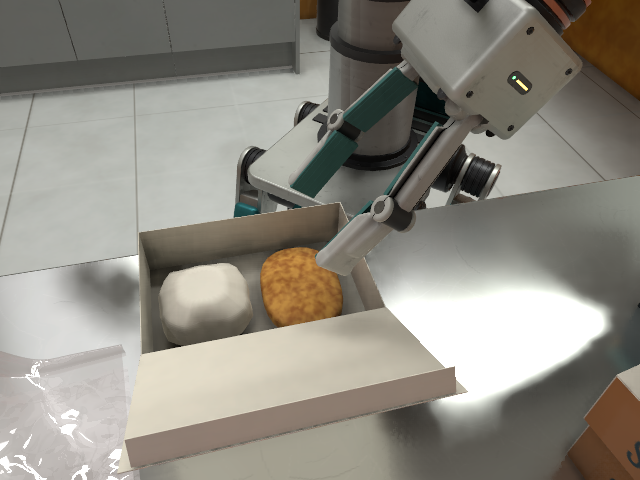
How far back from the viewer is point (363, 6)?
81.0 cm

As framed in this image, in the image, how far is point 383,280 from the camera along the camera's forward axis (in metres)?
0.472

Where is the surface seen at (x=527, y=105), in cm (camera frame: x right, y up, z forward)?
(11.9, 7.7, 30.7)

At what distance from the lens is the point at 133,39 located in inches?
82.99

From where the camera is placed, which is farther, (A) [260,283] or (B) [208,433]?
(A) [260,283]

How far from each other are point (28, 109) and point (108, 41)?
42.3 centimetres

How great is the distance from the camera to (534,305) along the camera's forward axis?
0.456 metres

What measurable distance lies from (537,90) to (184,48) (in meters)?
2.118

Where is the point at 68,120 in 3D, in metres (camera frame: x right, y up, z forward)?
(-0.979, 0.465, 2.080)

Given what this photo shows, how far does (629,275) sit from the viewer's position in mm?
484

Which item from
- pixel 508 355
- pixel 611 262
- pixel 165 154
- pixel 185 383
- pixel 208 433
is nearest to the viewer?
pixel 208 433

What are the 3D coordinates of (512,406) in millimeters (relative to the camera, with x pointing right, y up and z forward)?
(140, -121, 389)

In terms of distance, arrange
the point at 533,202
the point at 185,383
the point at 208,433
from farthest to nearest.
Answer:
the point at 533,202
the point at 185,383
the point at 208,433

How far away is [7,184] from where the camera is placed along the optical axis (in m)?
1.795

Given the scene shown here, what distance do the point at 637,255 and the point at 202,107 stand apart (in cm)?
192.4

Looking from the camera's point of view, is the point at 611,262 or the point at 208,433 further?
the point at 611,262

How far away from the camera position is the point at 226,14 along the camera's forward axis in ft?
6.994

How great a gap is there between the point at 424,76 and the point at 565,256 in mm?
270

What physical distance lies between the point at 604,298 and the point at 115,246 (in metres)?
1.428

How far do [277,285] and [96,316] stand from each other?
0.150 metres

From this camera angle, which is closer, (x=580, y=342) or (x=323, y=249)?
(x=323, y=249)

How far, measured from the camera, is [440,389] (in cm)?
27.3

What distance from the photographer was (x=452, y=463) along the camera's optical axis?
1.174 ft
